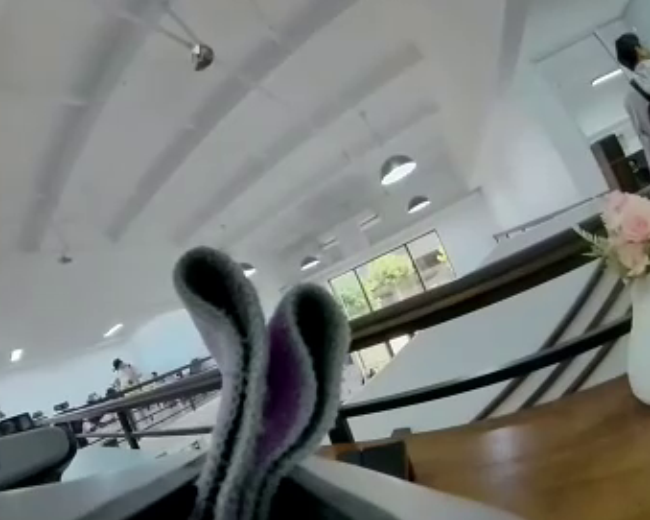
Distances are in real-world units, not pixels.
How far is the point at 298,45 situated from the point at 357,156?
2874 millimetres

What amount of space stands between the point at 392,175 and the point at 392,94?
1548 mm

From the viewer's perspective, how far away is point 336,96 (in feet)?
16.16

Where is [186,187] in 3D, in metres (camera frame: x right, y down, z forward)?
(-2.542, -1.475, 5.168)

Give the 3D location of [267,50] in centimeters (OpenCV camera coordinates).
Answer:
(-61.8, -286.5, 364.0)

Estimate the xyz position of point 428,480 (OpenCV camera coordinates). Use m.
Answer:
(0.263, 0.476, 0.556)

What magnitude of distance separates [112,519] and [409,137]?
685.0 centimetres

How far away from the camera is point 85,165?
11.011ft

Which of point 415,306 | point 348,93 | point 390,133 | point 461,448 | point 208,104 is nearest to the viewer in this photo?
point 461,448

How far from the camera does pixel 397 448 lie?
1.870 feet

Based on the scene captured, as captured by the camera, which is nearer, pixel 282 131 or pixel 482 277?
pixel 482 277

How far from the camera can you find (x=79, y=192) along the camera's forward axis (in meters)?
3.65

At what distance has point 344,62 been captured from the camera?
14.158 feet

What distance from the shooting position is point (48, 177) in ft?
9.96

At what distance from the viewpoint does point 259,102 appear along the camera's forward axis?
14.261ft

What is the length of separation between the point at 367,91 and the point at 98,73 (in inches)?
161.12

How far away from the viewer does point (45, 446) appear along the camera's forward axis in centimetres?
11.3

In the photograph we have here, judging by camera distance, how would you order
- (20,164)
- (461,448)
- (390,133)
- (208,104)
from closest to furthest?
(461,448)
(20,164)
(208,104)
(390,133)

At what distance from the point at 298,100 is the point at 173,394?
4.79 metres

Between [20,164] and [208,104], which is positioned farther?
[208,104]

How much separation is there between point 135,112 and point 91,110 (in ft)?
1.95

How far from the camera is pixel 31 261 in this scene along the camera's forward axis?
3.72m
